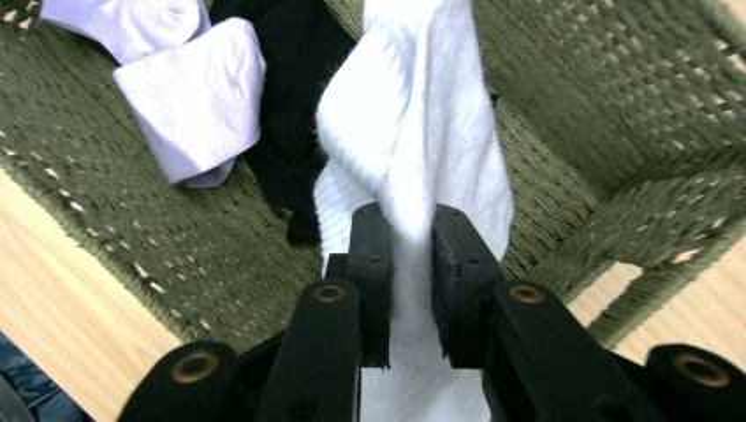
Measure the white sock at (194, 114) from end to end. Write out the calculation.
Real span ≈ 8.2 cm
Opposite edges: (145, 137), (262, 85)
Span in pixels = √((262 - 145)² + (137 - 85)²) = 128 px
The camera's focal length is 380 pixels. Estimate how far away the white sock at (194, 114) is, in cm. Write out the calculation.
Depth = focal length × real span / span in pixels = 380 × 8.2 / 128 = 24.3 cm
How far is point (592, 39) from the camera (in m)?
0.22
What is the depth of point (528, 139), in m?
0.27
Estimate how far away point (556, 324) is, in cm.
6.2
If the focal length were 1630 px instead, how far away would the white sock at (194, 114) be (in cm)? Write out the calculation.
Depth = focal length × real span / span in pixels = 1630 × 8.2 / 128 = 104.4 cm
